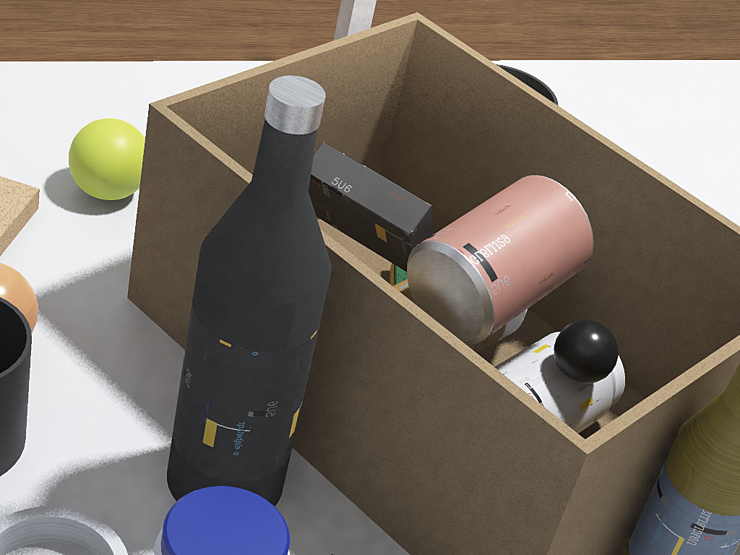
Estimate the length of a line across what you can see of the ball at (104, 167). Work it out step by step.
Real size ≈ 6.1 cm
Opposite edges: (101, 198), (109, 118)
Size in pixels = √((109 - 101)² + (198 - 118)²) = 80 px
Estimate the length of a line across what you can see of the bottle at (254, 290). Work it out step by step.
Real size ≈ 7.4 cm
Opposite edges: (195, 282), (324, 301)
Size in pixels = √((324 - 195)² + (301 - 282)²) = 130 px
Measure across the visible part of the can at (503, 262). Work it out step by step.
Real size ≈ 7.3 cm
Opposite edges: (469, 211), (532, 305)
Size in pixels = √((532 - 469)² + (305 - 211)²) = 113 px
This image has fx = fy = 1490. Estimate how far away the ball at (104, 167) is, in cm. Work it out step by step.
Depth = focal length × real size / size in pixels = 1490 × 6.1 / 80 = 113.6 cm
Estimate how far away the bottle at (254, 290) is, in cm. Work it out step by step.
Depth = focal length × real size / size in pixels = 1490 × 7.4 / 130 = 84.8 cm
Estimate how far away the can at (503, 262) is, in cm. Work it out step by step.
Depth = focal length × real size / size in pixels = 1490 × 7.3 / 113 = 96.3 cm
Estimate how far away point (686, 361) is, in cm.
106.1
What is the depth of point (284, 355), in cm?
85.2
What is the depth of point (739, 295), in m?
1.008
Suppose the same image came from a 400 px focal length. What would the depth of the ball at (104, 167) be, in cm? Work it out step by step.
Depth = focal length × real size / size in pixels = 400 × 6.1 / 80 = 30.5 cm
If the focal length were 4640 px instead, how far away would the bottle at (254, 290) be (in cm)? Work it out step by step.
Depth = focal length × real size / size in pixels = 4640 × 7.4 / 130 = 264.1 cm
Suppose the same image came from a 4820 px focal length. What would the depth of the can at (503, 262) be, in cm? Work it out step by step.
Depth = focal length × real size / size in pixels = 4820 × 7.3 / 113 = 311.4 cm
